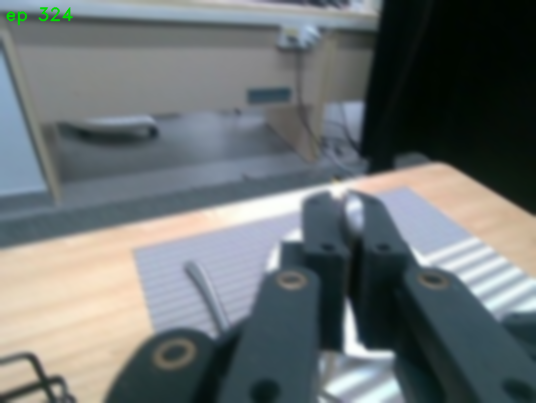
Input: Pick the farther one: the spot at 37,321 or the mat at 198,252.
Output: The mat at 198,252.
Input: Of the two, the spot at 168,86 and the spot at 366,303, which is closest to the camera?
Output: The spot at 366,303.
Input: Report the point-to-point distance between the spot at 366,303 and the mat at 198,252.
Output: About 38.4 centimeters.
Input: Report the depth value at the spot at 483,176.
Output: About 135.7 centimeters.
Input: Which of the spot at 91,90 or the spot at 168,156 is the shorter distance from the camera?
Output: The spot at 91,90.
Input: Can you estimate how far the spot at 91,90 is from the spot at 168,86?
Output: About 26.0 centimeters.
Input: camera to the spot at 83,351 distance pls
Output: About 33.3 centimeters.
